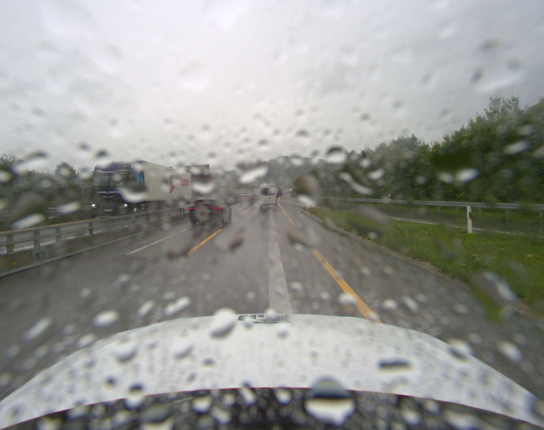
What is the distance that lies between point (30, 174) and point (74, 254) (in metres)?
54.5

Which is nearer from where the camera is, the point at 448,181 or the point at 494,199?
the point at 494,199

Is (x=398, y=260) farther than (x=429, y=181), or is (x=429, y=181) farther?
(x=429, y=181)

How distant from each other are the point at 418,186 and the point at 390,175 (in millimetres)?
4289

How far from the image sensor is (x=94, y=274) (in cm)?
934

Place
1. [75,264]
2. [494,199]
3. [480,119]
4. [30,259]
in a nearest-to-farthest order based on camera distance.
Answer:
1. [30,259]
2. [75,264]
3. [494,199]
4. [480,119]

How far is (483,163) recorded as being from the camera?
25242 millimetres

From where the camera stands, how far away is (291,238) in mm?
11167

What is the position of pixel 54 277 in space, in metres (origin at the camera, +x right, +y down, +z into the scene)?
(-5.37, 1.52, 7.84)

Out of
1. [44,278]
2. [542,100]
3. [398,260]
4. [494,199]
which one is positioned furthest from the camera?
[494,199]

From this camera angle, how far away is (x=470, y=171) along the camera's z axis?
27522 millimetres

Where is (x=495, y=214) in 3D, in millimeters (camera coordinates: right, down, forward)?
(13406, -121, 19941)

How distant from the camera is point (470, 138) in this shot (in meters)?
27.2

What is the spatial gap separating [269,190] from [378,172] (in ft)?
58.6

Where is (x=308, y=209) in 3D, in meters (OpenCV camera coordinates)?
(3.18, -0.54, 28.94)

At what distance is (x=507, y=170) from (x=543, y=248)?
17.5 m

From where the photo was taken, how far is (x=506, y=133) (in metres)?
22.3

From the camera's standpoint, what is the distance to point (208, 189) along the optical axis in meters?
15.4

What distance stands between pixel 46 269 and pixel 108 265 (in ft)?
12.3

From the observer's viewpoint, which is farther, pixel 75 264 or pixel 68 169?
pixel 68 169

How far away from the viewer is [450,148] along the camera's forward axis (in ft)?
93.1

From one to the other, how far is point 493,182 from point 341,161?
125 ft

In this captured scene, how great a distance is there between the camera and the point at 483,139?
80.7ft
